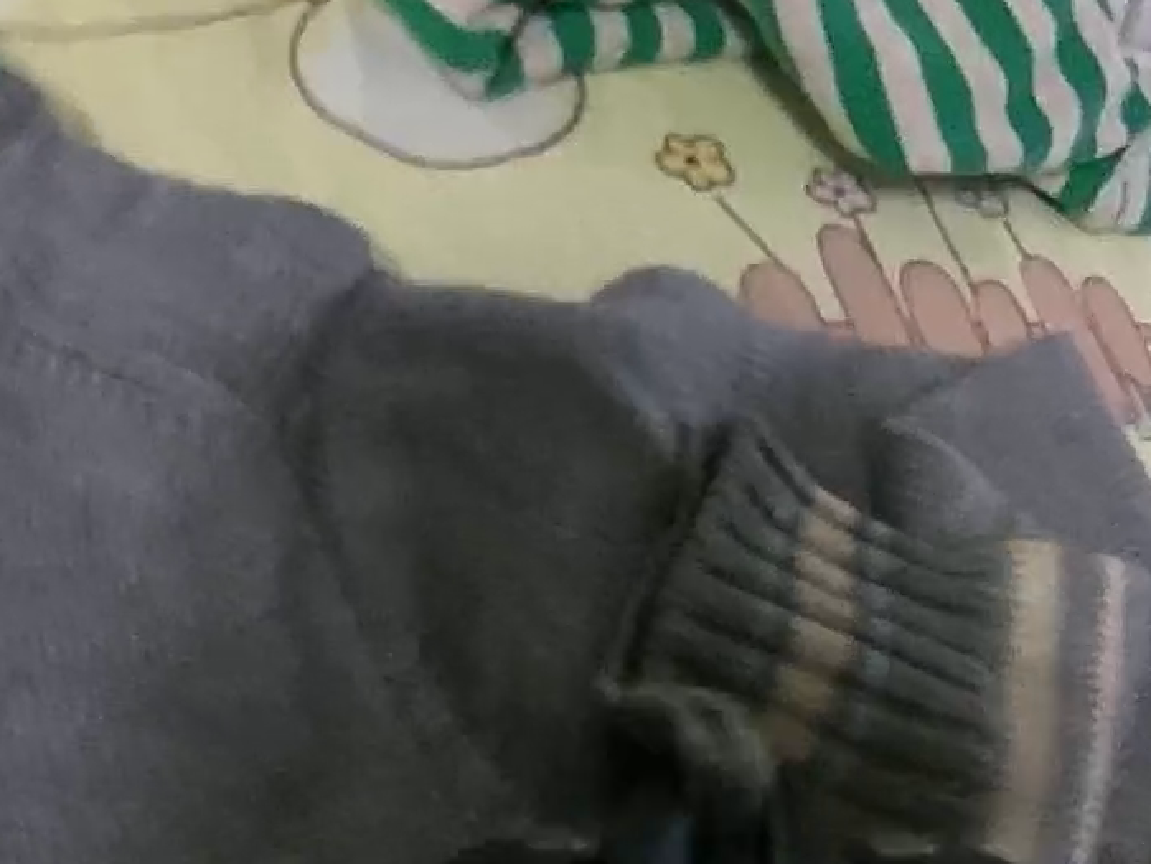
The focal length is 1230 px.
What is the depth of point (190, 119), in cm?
22.1
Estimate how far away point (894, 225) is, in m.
0.288
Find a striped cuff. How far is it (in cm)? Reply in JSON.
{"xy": [826, 662], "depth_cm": 17.1}
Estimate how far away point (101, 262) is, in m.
0.179
